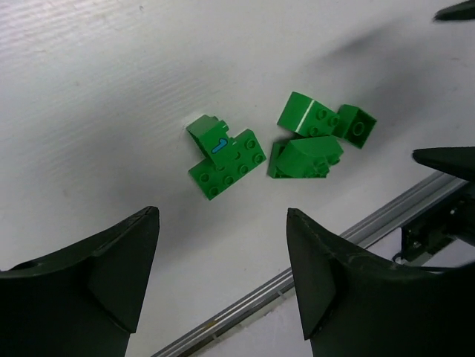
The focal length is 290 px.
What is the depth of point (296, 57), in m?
0.247
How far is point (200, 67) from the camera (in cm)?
21.7
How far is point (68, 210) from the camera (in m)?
0.217
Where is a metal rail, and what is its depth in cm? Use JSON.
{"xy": [439, 185], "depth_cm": 41.3}
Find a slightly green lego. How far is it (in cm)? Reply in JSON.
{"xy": [213, 178], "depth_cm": 24.7}
